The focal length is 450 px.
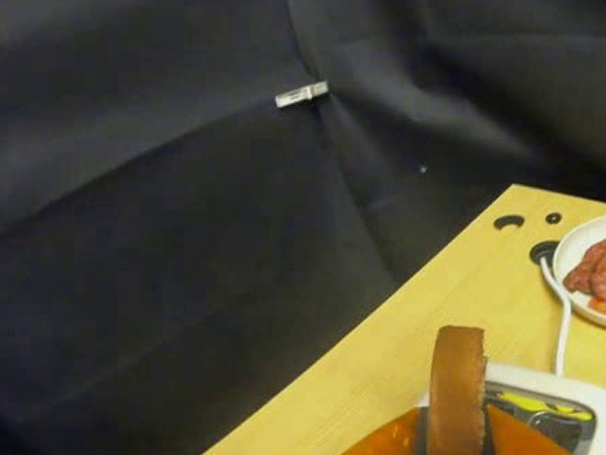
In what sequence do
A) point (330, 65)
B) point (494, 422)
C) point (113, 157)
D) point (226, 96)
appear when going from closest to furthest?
point (494, 422), point (113, 157), point (226, 96), point (330, 65)

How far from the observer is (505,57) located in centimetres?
58.9

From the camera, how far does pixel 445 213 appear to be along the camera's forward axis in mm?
877

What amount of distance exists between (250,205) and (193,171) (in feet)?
0.427

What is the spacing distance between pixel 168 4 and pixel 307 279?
25.22 inches

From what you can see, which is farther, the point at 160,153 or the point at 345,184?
the point at 345,184

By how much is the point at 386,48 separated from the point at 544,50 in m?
0.306

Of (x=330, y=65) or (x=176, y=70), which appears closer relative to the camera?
(x=176, y=70)

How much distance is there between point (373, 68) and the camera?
78.2 cm

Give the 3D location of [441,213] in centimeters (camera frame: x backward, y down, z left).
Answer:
(-88.1, -3.3, -27.9)

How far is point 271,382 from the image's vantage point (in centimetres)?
88.8

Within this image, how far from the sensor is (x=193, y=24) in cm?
68.3

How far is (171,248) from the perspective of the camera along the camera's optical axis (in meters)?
0.744

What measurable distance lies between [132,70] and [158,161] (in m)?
0.174

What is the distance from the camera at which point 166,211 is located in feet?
2.402

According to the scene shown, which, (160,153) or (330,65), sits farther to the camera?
(330,65)

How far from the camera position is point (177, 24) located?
670mm

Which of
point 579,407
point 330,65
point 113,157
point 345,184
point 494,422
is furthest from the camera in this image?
point 345,184

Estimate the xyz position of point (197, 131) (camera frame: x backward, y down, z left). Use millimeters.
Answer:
(-734, -179, 186)

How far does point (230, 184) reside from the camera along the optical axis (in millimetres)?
784

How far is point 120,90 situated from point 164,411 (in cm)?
63.0

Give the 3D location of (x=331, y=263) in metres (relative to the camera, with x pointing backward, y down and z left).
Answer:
(-0.922, 0.083, -0.057)

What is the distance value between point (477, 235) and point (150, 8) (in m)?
0.675
